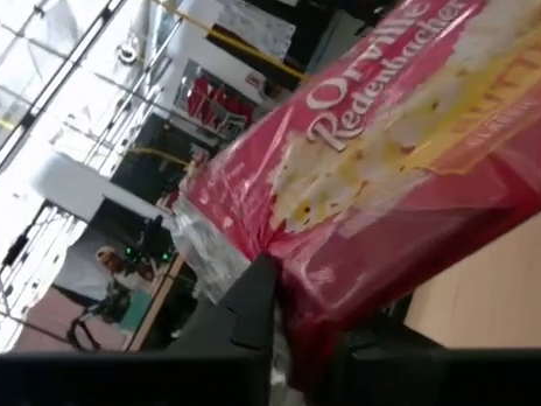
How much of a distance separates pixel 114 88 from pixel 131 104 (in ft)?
0.720

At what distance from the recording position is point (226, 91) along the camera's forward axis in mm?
5343

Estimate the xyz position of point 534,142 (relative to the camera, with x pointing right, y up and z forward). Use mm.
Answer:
(52, 12, 77)

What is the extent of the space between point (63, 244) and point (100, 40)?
211.3cm

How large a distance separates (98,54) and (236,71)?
2054 mm

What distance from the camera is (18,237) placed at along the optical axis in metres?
3.016

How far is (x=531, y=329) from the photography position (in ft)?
1.083

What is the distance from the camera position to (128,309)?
243.7 cm

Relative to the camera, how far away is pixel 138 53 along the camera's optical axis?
13.127 ft

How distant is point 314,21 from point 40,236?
181.42 inches

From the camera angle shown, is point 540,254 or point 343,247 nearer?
point 343,247

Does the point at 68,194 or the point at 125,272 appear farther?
the point at 68,194

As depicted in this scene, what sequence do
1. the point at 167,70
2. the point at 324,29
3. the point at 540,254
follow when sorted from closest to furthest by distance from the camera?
the point at 540,254, the point at 167,70, the point at 324,29

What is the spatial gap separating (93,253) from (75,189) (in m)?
0.597

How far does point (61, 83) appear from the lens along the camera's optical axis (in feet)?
11.191

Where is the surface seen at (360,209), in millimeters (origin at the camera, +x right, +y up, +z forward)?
(21, -1, 89)

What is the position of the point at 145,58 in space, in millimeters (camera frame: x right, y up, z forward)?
(-1375, 1574, 4038)

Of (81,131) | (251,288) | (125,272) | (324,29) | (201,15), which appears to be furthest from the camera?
(324,29)

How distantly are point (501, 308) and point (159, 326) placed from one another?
238.2 cm

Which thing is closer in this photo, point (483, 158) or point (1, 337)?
point (483, 158)

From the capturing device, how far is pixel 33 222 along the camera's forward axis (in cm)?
302.8

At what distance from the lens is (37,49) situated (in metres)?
3.375

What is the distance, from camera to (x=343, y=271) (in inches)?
3.20
